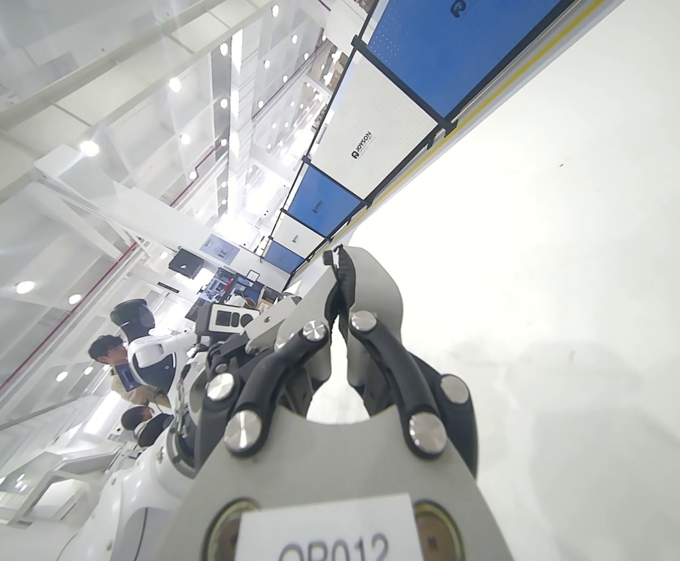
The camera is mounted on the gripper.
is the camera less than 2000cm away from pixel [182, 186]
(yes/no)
Yes.
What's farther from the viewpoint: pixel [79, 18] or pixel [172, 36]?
Pixel [172, 36].
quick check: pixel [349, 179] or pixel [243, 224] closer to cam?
Pixel [349, 179].
